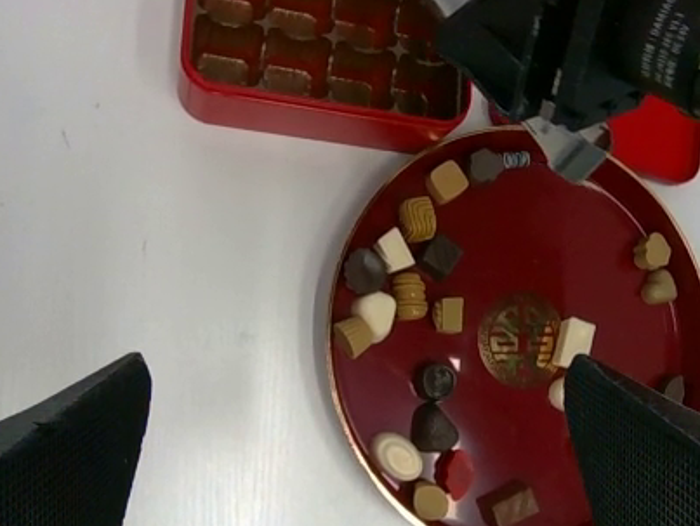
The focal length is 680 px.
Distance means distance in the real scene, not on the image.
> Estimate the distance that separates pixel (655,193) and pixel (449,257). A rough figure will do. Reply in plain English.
Going straight from pixel (655,193) to pixel (449,257) covers 20 cm.
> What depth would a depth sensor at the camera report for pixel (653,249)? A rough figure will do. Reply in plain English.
The depth of pixel (653,249) is 51 cm.
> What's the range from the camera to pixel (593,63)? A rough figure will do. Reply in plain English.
The distance between the lens and pixel (593,63) is 26 cm.
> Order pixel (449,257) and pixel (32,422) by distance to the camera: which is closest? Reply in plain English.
Between pixel (32,422) and pixel (449,257), the nearer to the camera turns out to be pixel (32,422).
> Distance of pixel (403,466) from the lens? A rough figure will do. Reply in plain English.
Along the camera's viewing axis, pixel (403,466) is 44 cm out.
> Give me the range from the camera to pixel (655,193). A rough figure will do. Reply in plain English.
As far as I can tell, pixel (655,193) is 54 cm from the camera.
